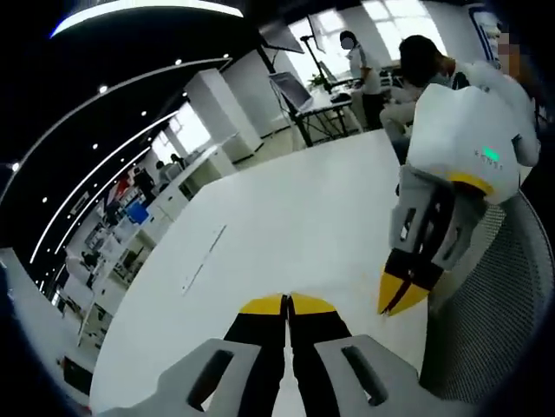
Quick one: depth of pixel x=207, y=141, in meters? Leave out the unit. Answer: 4.830
depth of pixel x=195, y=69
Report lengths in meters. Leave out the unit. Answer: 3.071
For this photo, is pixel x=189, y=82 or pixel x=419, y=142 closer to the camera? Answer: pixel x=419, y=142
Checking: how far is pixel x=252, y=277 from my camera right now, in meters? Leave out the unit. Answer: 0.391
distance from camera to pixel x=391, y=202, in meters? Leave out the unit. Answer: 0.352
